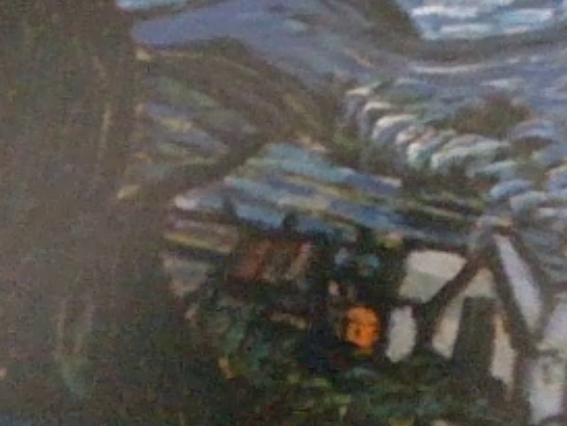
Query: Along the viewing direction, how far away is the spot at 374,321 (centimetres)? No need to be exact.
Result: 6
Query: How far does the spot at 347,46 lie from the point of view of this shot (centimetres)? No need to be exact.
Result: 6
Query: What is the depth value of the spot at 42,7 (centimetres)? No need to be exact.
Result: 6
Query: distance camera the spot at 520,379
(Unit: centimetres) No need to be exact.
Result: 6
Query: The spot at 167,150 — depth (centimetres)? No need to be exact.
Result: 6
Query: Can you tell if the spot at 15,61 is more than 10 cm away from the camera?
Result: Nope.
